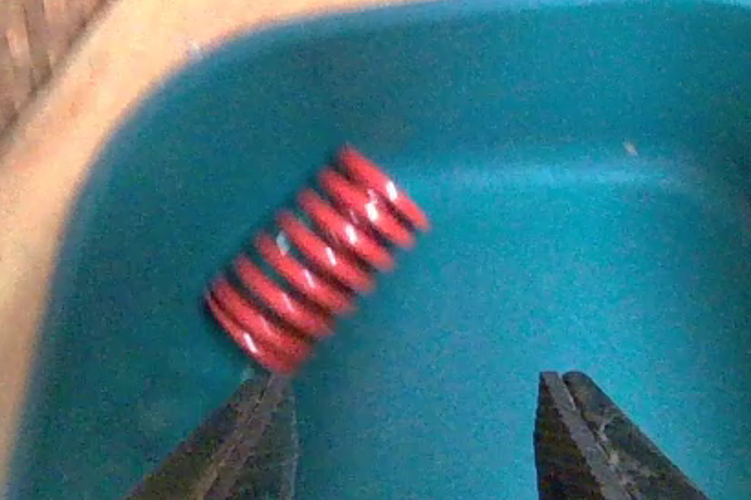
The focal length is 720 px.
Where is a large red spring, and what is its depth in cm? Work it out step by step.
Position in the image: (315, 255)
Edges: (236, 344), (391, 180)
Size in the image = √((391 − 236)² + (344 − 180)²) = 226 px
Real size ≈ 5.2 cm
Distance = focal length × real size / size in the image = 720 × 5.2 / 226 = 16.6 cm
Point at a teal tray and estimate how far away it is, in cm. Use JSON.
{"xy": [724, 54], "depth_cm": 13.9}
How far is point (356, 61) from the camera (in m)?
0.16
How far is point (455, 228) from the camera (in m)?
0.19
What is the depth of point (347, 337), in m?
0.19
